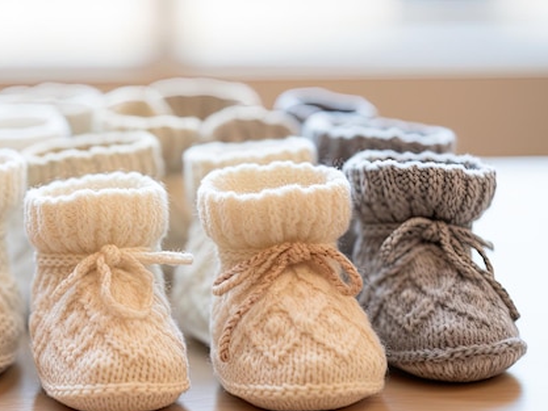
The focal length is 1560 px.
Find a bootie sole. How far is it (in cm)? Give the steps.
Location: (117, 397)
Endpoints: (49, 395), (188, 388)
Apparent size = sqrt((188 - 49)^2 + (395 - 388)^2) = 139 px
Physical size ≈ 5.1 cm
Depth = focal length * physical size / apparent size = 1560 * 5.1 / 139 = 57.2 cm
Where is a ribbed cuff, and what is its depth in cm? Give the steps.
Location: (419, 187)
Endpoints: (351, 184), (494, 189)
Apparent size = sqrt((494 - 351)^2 + (189 - 184)^2) = 143 px
Physical size ≈ 5.7 cm
Depth = focal length * physical size / apparent size = 1560 * 5.7 / 143 = 62.2 cm
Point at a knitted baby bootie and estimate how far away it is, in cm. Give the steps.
Location: (288, 290)
Endpoints: (259, 167), (314, 409)
Apparent size = sqrt((314 - 259)^2 + (409 - 167)^2) = 248 px
Physical size ≈ 9.3 cm
Depth = focal length * physical size / apparent size = 1560 * 9.3 / 248 = 58.5 cm
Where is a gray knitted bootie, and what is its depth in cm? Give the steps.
Location: (430, 264)
Endpoints: (396, 154), (467, 380)
Apparent size = sqrt((467 - 396)^2 + (380 - 154)^2) = 237 px
Physical size ≈ 9.3 cm
Depth = focal length * physical size / apparent size = 1560 * 9.3 / 237 = 61.2 cm
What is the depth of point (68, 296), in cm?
59.6
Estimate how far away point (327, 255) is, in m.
0.595
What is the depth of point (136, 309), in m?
0.587
